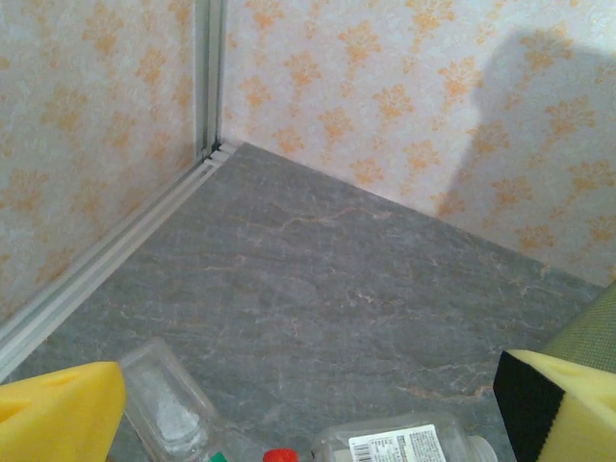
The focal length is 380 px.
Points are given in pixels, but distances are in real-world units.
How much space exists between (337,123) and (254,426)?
44.0cm

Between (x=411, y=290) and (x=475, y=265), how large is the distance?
0.439ft

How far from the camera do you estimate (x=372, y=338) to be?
45.7 centimetres

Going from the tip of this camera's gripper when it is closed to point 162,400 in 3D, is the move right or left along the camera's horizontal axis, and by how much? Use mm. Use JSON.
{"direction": "left", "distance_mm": 119}

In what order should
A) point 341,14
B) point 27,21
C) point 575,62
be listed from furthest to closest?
point 341,14, point 575,62, point 27,21

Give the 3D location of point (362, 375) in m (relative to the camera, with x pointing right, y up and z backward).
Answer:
(0.066, -0.161, -0.421)

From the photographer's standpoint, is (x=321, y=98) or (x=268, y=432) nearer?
(x=268, y=432)

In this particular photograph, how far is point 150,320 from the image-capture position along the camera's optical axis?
0.42 metres

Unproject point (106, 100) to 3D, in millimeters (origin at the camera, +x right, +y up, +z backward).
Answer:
(-232, 155, -443)

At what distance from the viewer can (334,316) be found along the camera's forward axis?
46.8cm

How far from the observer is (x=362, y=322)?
0.47 m

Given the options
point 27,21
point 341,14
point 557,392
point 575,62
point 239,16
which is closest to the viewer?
point 557,392

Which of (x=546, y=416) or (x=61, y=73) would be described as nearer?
(x=546, y=416)

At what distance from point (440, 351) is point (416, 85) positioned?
1.161ft

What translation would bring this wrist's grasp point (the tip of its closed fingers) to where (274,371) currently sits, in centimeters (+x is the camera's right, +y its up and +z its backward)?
(-3.2, -11.5, -31.3)

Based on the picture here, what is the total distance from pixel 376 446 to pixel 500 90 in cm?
44.3

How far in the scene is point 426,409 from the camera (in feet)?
1.34

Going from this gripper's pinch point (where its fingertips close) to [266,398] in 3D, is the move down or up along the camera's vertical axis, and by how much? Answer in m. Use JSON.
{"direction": "down", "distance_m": 0.136}

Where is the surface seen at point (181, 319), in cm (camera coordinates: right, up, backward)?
(-13.8, -9.8, -42.6)

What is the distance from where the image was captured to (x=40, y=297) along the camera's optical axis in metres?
0.45

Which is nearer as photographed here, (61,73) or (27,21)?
(27,21)

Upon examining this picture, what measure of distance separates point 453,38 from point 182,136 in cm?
43.1

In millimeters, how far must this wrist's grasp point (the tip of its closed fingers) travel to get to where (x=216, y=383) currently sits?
328

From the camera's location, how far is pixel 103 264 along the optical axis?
0.47m

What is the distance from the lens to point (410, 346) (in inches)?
18.05

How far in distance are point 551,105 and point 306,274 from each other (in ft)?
1.25

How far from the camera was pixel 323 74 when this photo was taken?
1.824 feet
